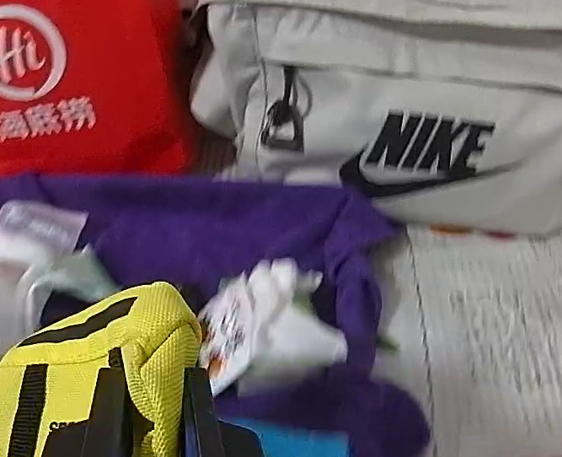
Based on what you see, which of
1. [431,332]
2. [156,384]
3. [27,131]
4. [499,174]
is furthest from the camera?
[27,131]

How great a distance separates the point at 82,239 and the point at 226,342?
17.8 cm

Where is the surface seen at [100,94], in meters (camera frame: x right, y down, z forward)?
(-0.142, -0.111, 0.392)

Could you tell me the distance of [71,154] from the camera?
1.405ft

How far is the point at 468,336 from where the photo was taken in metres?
0.333

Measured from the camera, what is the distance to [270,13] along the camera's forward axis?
34.5cm

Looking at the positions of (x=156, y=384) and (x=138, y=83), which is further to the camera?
(x=138, y=83)

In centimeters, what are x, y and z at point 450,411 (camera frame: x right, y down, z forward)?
(10.8, 10.7, 29.2)

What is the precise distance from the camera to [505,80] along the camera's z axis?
13.49 inches

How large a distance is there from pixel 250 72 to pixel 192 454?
336 mm

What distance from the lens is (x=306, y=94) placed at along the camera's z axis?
36.6cm

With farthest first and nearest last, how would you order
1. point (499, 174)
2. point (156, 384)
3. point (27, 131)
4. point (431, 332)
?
point (27, 131), point (499, 174), point (431, 332), point (156, 384)

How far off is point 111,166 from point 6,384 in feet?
1.035

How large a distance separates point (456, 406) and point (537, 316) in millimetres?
101

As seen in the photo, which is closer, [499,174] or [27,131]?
[499,174]

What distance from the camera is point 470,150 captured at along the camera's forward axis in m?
0.359

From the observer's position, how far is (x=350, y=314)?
1.024 ft

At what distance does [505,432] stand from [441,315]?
96 mm

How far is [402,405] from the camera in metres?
0.287

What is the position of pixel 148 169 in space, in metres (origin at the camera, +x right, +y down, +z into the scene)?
(-0.115, -0.052, 0.443)

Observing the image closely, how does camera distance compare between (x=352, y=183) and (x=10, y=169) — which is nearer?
(x=352, y=183)

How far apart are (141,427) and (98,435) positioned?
20 mm

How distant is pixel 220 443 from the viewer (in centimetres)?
8.7
